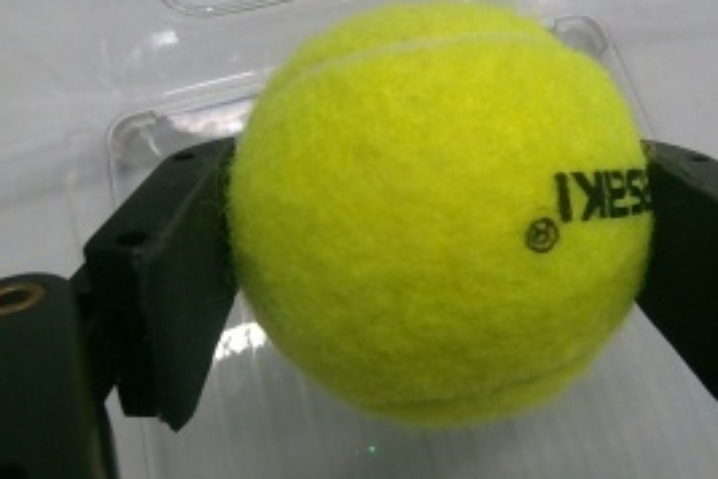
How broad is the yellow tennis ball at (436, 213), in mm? 67
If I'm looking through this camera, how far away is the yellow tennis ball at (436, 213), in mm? 77
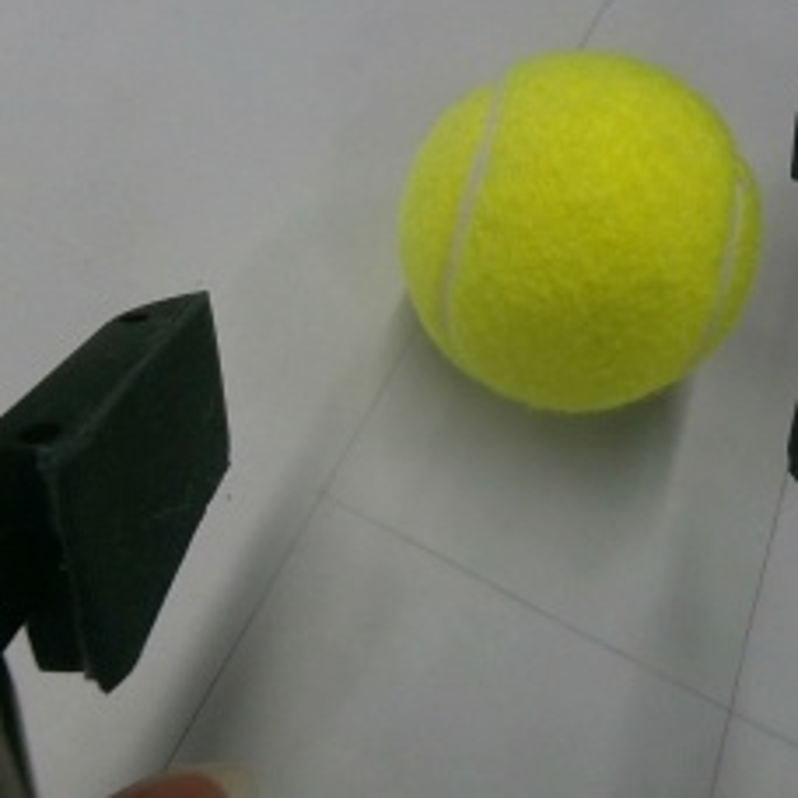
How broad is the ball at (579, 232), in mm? 63
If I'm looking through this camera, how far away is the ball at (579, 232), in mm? 119
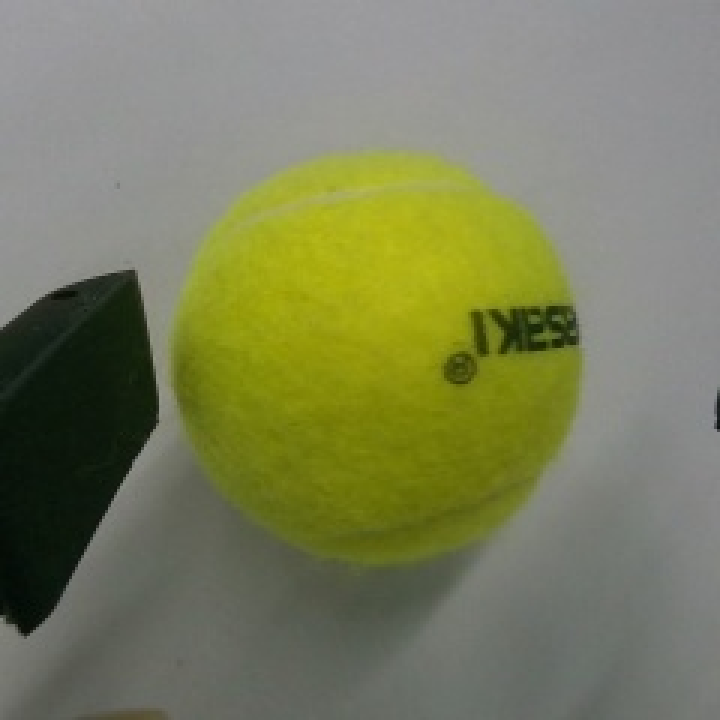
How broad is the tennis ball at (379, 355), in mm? 56
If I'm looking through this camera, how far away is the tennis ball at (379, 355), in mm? 76
